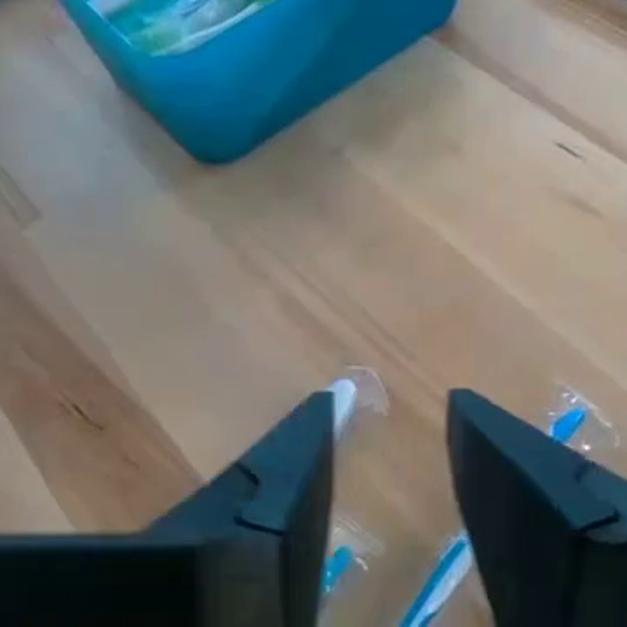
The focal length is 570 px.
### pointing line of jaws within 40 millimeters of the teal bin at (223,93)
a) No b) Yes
a

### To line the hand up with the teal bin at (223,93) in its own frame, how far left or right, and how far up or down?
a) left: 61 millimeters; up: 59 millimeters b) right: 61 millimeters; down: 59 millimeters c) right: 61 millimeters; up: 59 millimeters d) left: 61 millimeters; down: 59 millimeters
a

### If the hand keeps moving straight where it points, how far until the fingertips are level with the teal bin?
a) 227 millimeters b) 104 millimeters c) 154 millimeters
c

